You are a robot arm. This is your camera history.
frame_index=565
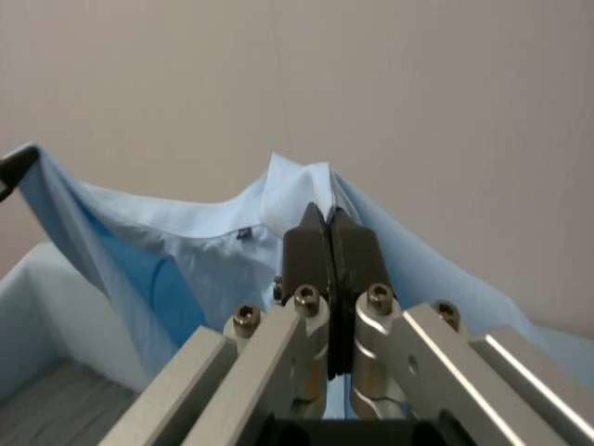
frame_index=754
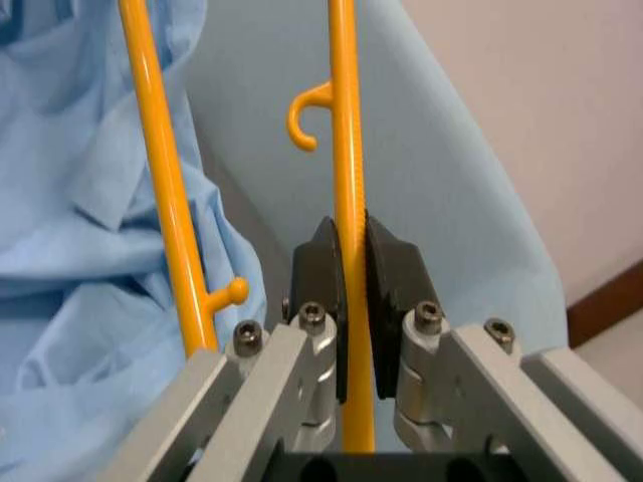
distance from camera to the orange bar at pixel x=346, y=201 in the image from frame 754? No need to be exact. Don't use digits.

five inches

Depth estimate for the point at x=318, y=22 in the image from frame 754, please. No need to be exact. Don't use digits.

twenty-one inches

